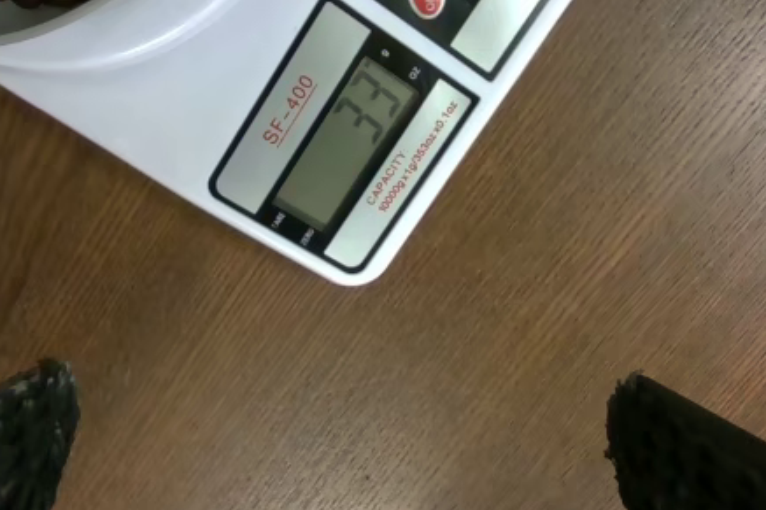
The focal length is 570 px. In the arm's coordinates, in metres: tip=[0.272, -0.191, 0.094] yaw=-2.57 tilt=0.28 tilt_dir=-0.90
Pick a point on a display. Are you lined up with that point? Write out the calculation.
Display: at (377, 97)
Where the gripper would land: (358, 258)
Offset right in the picture ~ 0.005 m
Offset up in the picture ~ 0.050 m
Picture right, in the arm's axes = (cos(yaw), sin(yaw)) = (cos(-2.57), sin(-2.57)) = (-0.841, -0.541)
Picture up, in the arm's axes = (-sin(yaw), cos(yaw)) = (0.541, -0.841)
Move = offset right * picture right + offset up * picture up = 0.005 * (-0.841, -0.541) + 0.050 * (0.541, -0.841) = (0.023, -0.045) m
New position = tip + move = (0.272, -0.191) + (0.023, -0.045) = (0.295, -0.236) m
Distance to move = sqrt(0.023**2 + (-0.045)**2) = 0.051 m
Lined up (within 0.02 m)? 0.051 >= 0.02, so no
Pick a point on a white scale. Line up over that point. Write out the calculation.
White scale: at (291, 77)
Where the gripper would land: (358, 258)
Offset right in the picture ~ -0.020 m
Offset up in the picture ~ 0.056 m
Picture right, in the arm's axes = (cos(yaw), sin(yaw)) = (cos(-2.57), sin(-2.57)) = (-0.841, -0.541)
Picture up, in the arm's axes = (-sin(yaw), cos(yaw)) = (0.541, -0.841)
Move = offset right * picture right + offset up * picture up = -0.020 * (-0.841, -0.541) + 0.056 * (0.541, -0.841) = (0.047, -0.036) m
New position = tip + move = (0.272, -0.191) + (0.047, -0.036) = (0.319, -0.227) m
Distance to move = sqrt(0.047**2 + (-0.036)**2) = 0.059 m
Lined up before the move (within 0.02 m)? 0.059 >= 0.02, so no
